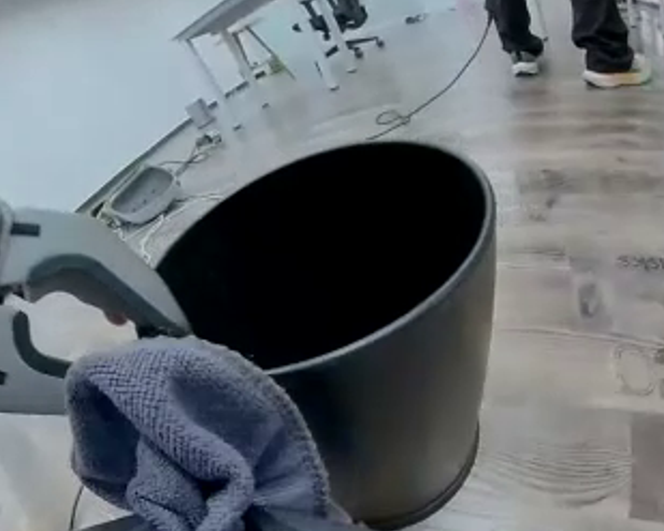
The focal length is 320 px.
depth from camera for the spot at pixel (284, 160)
=> around 1.188 meters
depth from camera for the spot at pixel (147, 443)
=> around 0.073 meters
depth from camera for the spot at pixel (514, 420)
=> around 0.293 meters
depth from camera for the spot at pixel (74, 403)
=> around 0.069 meters
depth from camera for the spot at pixel (104, 428)
=> around 0.073 meters
depth from camera for the spot at pixel (160, 489)
=> around 0.069 meters
Looking at this photo, what's the depth of the spot at pixel (437, 368)?
=> around 0.147 meters
How much distance lies between the spot at pixel (147, 443) and the spot at pixel (284, 160), point to point?
=> around 1.199 meters
